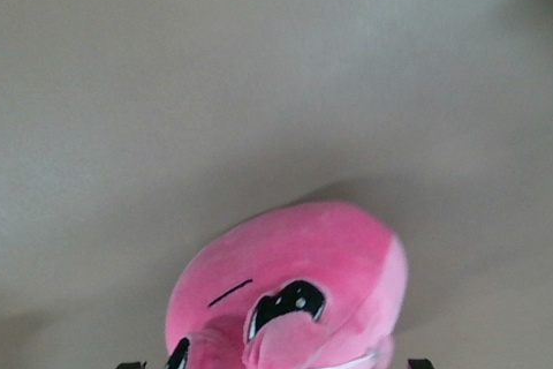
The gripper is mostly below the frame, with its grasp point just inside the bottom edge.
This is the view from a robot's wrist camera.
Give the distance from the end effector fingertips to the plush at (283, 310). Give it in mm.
The plush at (283, 310) is 58 millimeters away.
